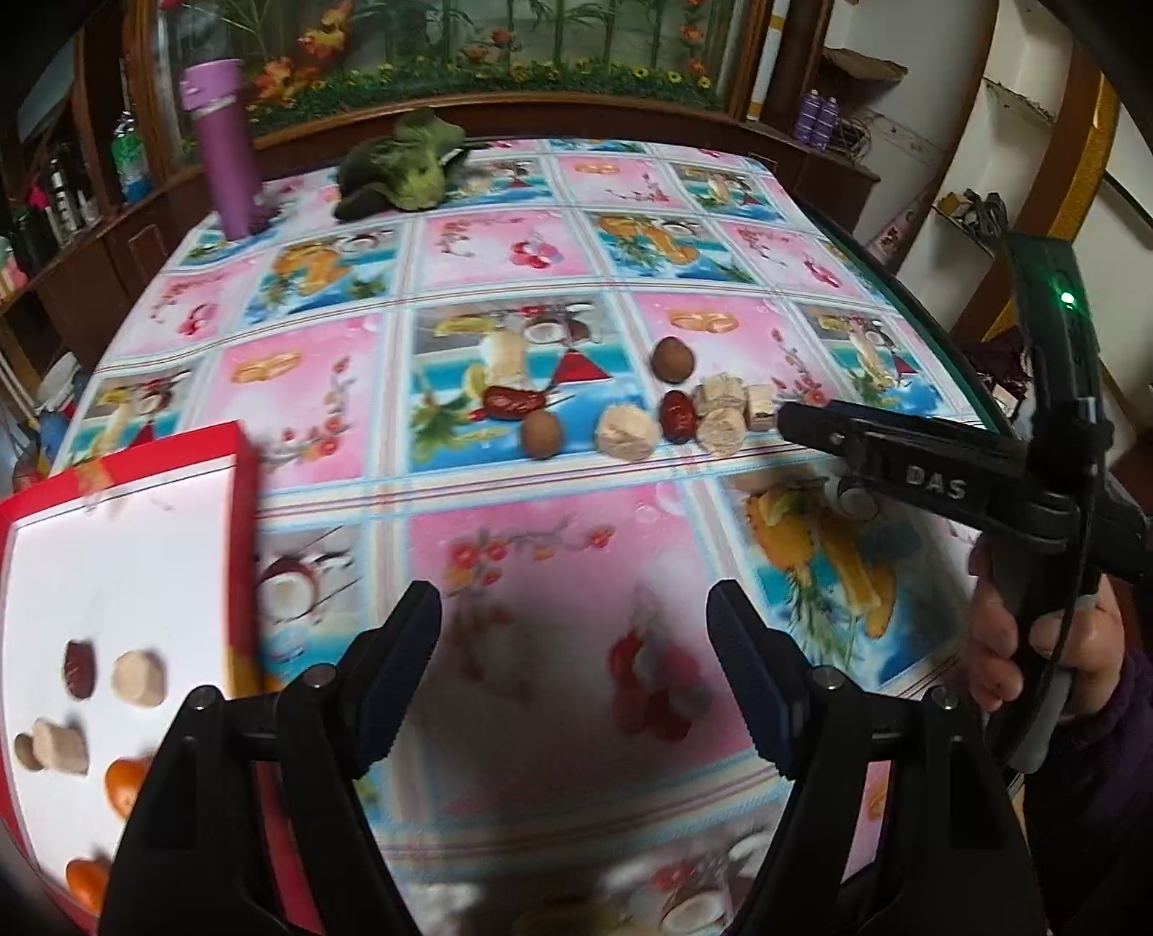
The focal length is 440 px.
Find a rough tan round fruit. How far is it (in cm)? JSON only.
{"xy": [542, 437], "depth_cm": 18.8}
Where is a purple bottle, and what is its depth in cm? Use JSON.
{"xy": [802, 131], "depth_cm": 94.2}
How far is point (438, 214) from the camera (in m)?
0.331
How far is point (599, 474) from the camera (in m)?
0.198
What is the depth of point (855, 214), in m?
1.157
